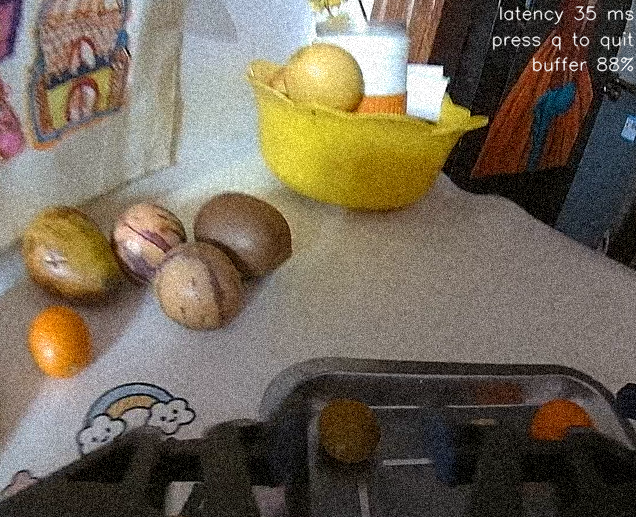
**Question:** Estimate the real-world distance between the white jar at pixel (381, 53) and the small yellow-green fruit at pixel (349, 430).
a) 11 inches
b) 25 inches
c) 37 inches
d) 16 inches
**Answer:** a) 11 inches

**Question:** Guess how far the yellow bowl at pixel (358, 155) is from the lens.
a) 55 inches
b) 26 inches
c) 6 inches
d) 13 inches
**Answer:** d) 13 inches

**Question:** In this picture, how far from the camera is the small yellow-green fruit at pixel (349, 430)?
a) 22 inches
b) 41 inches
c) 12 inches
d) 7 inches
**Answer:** d) 7 inches

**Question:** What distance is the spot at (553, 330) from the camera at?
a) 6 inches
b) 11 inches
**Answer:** b) 11 inches

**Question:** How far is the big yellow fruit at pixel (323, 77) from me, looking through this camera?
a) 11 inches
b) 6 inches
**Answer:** a) 11 inches

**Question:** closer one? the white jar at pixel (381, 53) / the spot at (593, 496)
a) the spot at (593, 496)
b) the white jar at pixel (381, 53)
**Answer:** a) the spot at (593, 496)

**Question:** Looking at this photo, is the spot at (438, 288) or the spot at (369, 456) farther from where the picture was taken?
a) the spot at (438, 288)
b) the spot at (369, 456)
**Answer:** a) the spot at (438, 288)

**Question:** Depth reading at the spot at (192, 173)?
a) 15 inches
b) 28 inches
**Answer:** a) 15 inches

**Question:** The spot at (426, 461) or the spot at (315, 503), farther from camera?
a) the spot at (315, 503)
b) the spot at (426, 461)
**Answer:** b) the spot at (426, 461)

